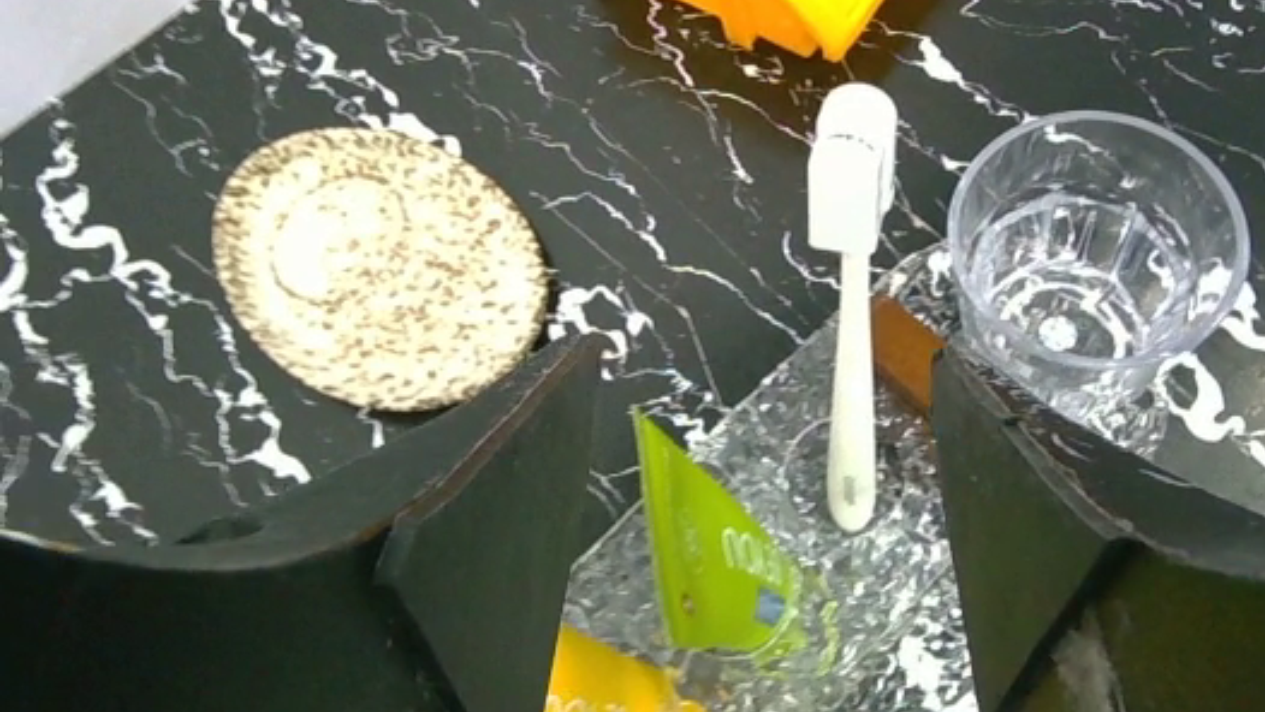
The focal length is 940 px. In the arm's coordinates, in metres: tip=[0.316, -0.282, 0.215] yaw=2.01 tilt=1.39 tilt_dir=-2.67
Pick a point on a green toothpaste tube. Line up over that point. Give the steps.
Green toothpaste tube: at (729, 588)
Going straight down, the gripper lands at: (857, 579)
Gap right in the image ≈ -0.020 m
Gap up in the image ≈ -0.021 m
Image right, in the arm's axes = (cos(yaw), sin(yaw)) = (cos(2.01), sin(2.01)) = (-0.425, 0.905)
Image up, in the arm's axes = (-sin(yaw), cos(yaw)) = (-0.905, -0.425)
Move = gap right × image right + gap up × image up = -0.020 × (-0.425, 0.905) + (-0.021) × (-0.905, -0.425) = (0.028, -0.009) m
New position = tip + move = (0.316, -0.282) + (0.028, -0.009) = (0.344, -0.291) m
Length of the move = √(0.028² + (-0.009)²) = 0.029 m
Lined up before the move (within 0.02 m)? 0.029 ≥ 0.02, so no
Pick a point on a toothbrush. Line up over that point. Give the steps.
Toothbrush: at (857, 119)
Going straight down, the gripper lands at: (857, 579)
Gap right in the image ≈ 0.017 m
Gap up in the image ≈ 0.052 m
Image right, in the arm's axes = (cos(yaw), sin(yaw)) = (cos(2.01), sin(2.01)) = (-0.425, 0.905)
Image up, in the arm's axes = (-sin(yaw), cos(yaw)) = (-0.905, -0.425)
Move = gap right × image right + gap up × image up = 0.017 × (-0.425, 0.905) + 0.052 × (-0.905, -0.425) = (-0.054, -0.007) m
New position = tip + move = (0.316, -0.282) + (-0.054, -0.007) = (0.262, -0.289) m
Length of the move = √((-0.054)² + (-0.007)²) = 0.054 m
Lined up before the move (within 0.02 m)? 0.054 ≥ 0.02, so no
